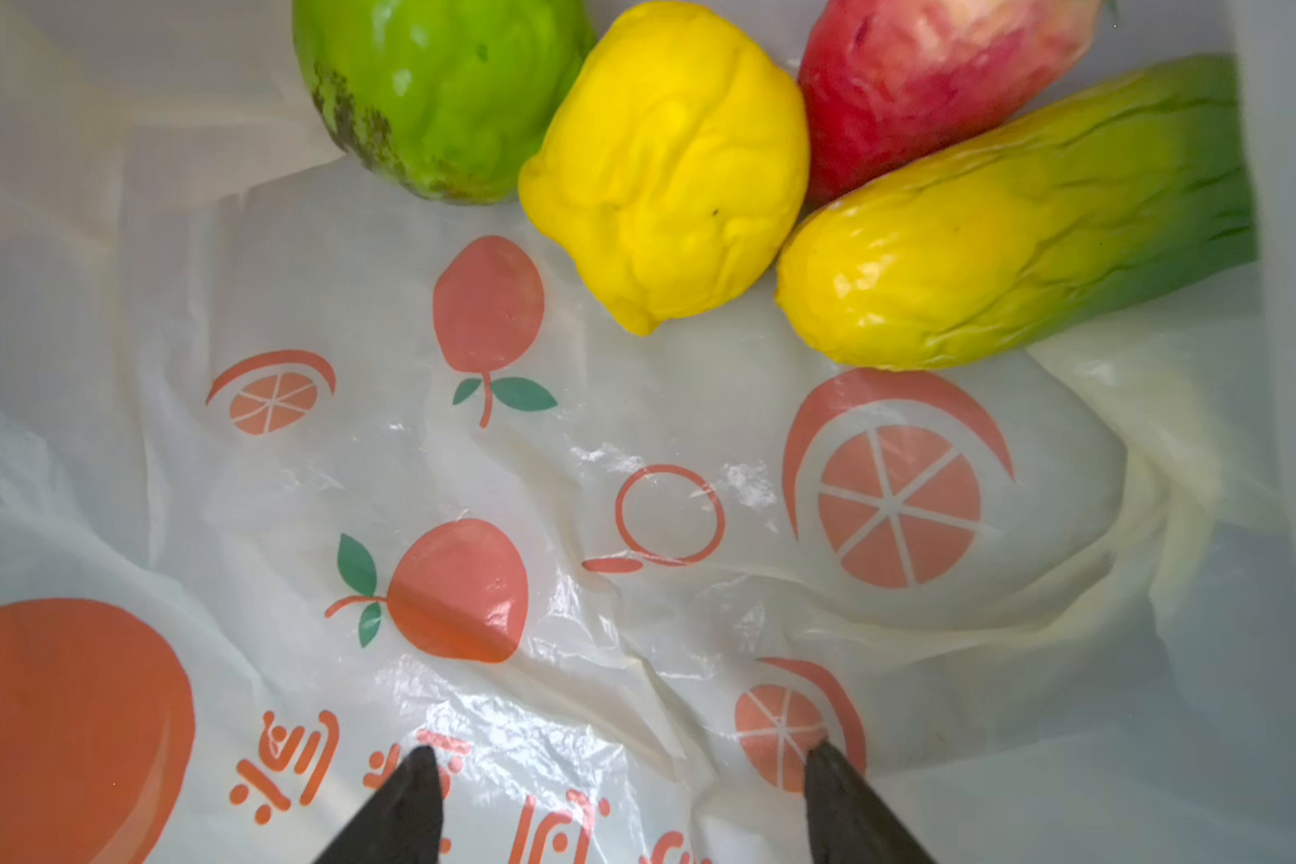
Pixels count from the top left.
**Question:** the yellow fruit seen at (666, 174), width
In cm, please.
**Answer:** ~5.9 cm

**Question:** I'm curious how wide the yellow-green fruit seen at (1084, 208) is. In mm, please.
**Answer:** ~46 mm

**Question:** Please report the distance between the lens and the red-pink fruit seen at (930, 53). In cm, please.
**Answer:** ~12.2 cm

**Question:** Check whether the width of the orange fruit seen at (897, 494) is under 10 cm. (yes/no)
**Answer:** yes

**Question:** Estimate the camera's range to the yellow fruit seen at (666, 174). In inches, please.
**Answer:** ~4.8 in

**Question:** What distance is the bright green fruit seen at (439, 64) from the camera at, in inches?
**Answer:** ~5.1 in

